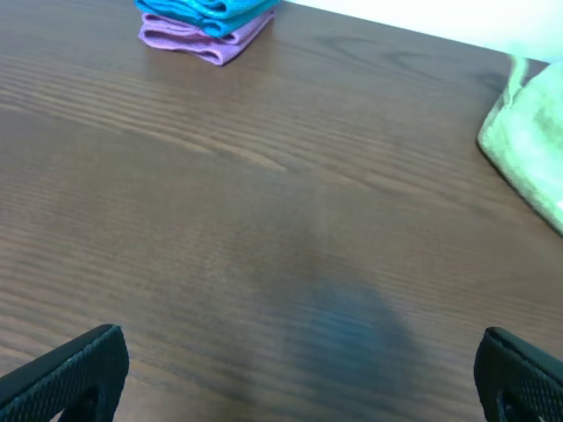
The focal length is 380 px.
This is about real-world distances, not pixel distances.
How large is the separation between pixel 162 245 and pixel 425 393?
18.6 cm

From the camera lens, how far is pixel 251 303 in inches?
9.38

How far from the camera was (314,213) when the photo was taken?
0.960 ft

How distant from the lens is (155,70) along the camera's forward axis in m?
0.394

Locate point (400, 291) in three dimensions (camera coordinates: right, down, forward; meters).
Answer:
(0.081, 0.055, 0.257)

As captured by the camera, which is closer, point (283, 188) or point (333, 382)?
point (333, 382)

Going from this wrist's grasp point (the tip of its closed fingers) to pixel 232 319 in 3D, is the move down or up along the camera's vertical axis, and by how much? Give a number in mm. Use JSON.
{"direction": "down", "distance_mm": 31}

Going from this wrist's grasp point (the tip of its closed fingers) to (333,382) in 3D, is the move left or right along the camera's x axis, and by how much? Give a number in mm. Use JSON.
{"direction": "right", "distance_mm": 26}

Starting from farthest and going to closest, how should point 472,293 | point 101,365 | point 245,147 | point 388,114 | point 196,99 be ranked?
1. point 388,114
2. point 196,99
3. point 245,147
4. point 472,293
5. point 101,365

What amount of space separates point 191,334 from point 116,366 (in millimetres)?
132

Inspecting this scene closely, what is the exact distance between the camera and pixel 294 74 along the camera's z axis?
42.5 cm

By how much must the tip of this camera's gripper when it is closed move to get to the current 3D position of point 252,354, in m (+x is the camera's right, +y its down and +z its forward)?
(-0.020, 0.048, 0.122)

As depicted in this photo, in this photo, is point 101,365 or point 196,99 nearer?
point 101,365

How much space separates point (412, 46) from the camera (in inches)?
20.30

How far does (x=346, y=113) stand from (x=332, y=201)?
0.127 meters

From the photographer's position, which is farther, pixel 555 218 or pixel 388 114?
pixel 388 114

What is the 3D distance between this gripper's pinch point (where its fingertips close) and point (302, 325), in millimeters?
142

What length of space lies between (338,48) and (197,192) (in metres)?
0.301

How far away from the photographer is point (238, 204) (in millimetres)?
290

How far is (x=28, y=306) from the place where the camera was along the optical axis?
0.221 metres

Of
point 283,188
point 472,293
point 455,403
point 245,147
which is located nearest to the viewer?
point 455,403

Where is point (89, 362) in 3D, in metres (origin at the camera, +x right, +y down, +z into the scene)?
(-0.040, 0.032, 0.082)

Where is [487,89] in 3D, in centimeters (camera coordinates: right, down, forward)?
(25.7, -15.2, 46.2)

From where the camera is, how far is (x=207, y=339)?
8.67 inches

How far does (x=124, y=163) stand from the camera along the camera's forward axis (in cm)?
30.3

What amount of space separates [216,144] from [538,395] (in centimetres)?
29.7

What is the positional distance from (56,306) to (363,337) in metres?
0.181
